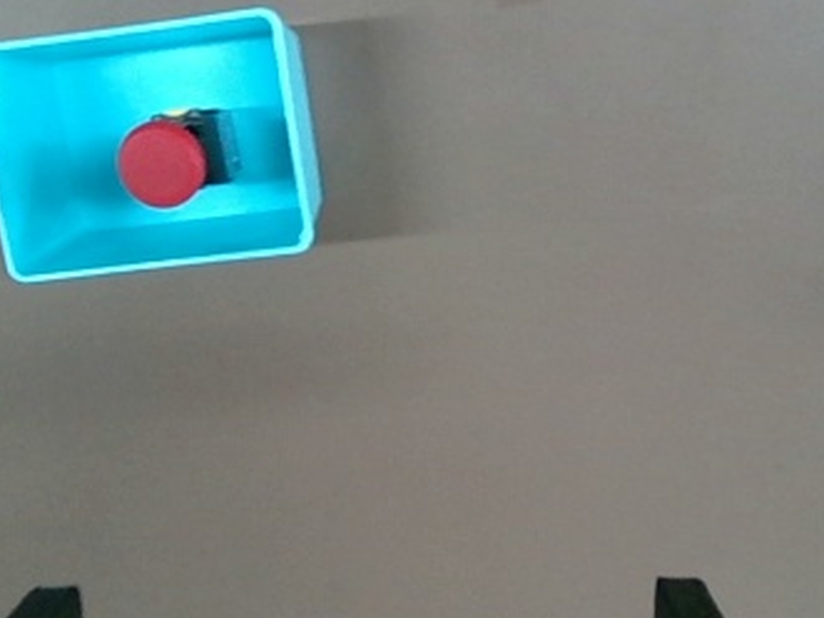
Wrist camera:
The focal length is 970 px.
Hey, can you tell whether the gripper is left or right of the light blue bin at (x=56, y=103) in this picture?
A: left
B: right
B: right
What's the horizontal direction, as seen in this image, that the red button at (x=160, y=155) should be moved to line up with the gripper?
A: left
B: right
B: right
